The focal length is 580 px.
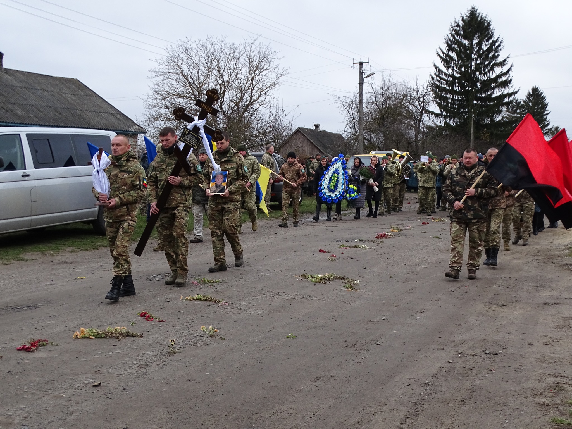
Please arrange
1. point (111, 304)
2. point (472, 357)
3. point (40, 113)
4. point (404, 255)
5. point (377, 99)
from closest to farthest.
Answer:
point (472, 357) < point (111, 304) < point (404, 255) < point (40, 113) < point (377, 99)

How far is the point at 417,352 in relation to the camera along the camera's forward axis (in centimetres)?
566

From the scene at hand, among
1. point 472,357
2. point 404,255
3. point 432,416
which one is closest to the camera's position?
point 432,416

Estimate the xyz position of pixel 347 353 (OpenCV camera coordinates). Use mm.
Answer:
(592, 1333, 5559)

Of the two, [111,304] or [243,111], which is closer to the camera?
[111,304]

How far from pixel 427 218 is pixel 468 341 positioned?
13.8m

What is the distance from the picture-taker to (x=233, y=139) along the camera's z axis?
3162 cm

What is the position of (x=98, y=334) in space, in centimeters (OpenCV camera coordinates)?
(-185, 118, 571)

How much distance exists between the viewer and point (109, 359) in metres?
5.10

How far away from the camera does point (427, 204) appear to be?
21047 mm

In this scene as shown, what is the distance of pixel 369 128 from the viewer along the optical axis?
50062 mm

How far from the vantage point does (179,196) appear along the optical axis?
7938 mm

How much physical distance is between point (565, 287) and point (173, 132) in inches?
244

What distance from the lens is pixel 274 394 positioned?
14.8 ft

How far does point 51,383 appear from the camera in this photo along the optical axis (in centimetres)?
451

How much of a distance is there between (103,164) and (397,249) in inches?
273

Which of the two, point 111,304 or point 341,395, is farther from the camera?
point 111,304

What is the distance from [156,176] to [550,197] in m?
5.37

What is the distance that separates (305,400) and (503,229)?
9.57 meters

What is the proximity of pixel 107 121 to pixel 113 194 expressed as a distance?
26789mm

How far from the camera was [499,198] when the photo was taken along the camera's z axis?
425 inches

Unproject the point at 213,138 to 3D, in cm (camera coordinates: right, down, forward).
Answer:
(-99, -104, 793)

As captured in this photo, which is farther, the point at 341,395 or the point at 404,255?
the point at 404,255
